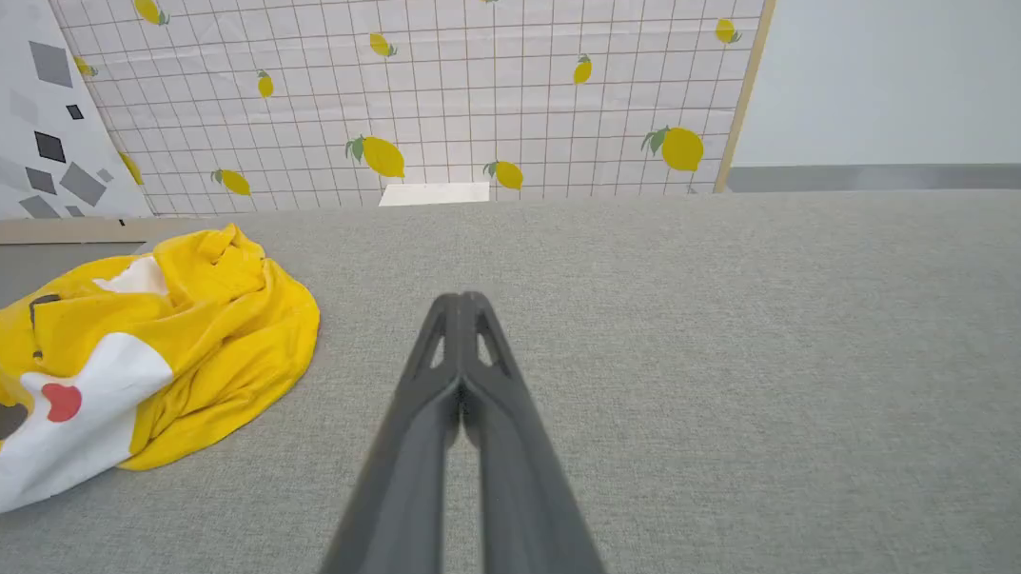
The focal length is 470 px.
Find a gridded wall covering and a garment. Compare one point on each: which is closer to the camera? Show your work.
Gridded wall covering: at (325, 73), depth ≈ 85.0 cm
Garment: at (101, 378), depth ≈ 20.8 cm
Depths: 20.8 < 85.0
Answer: garment
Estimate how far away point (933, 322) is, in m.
0.27
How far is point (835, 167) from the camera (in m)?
1.07
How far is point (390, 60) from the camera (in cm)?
82.8
